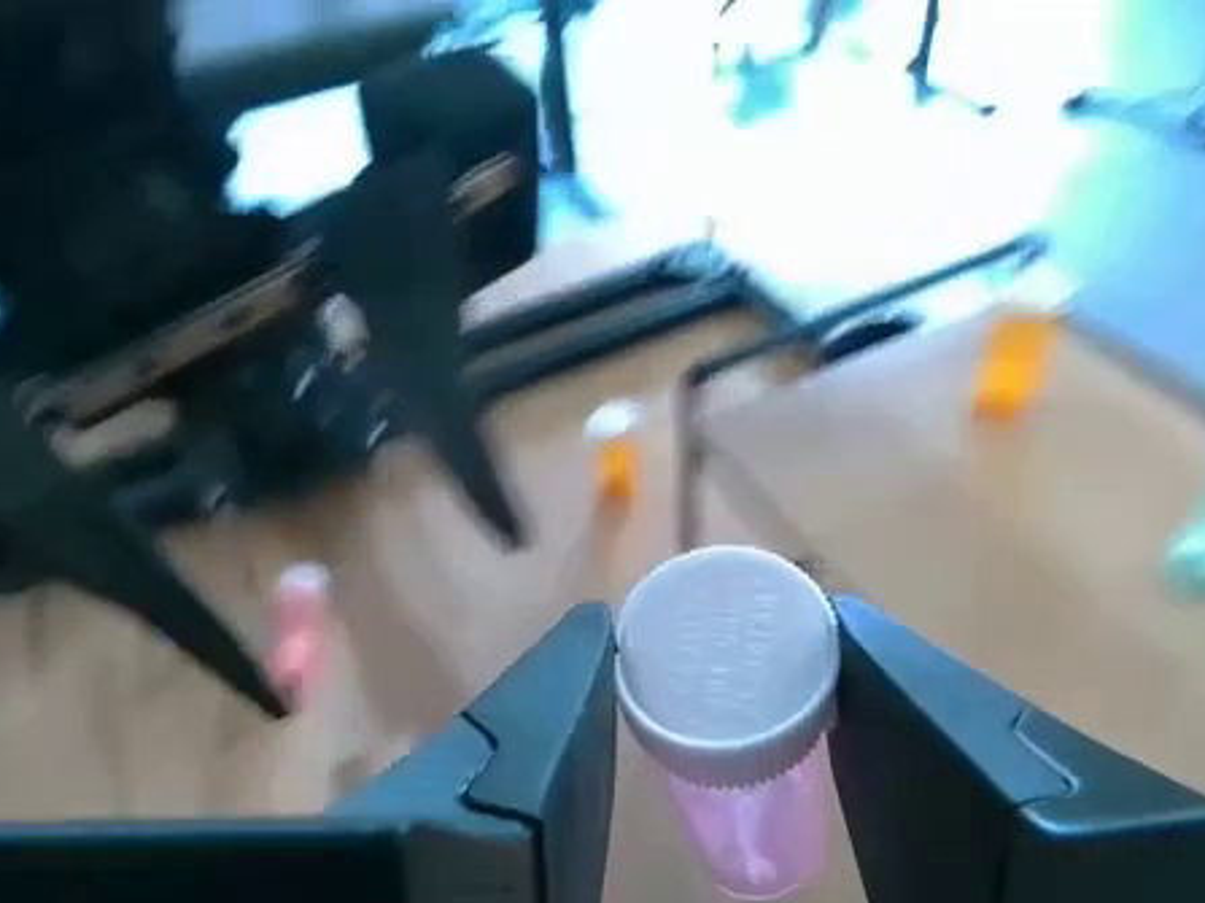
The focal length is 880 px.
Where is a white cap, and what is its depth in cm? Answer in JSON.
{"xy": [729, 642], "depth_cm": 9.5}
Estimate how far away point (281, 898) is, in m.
0.03
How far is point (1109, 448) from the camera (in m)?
0.37
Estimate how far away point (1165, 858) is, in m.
0.04
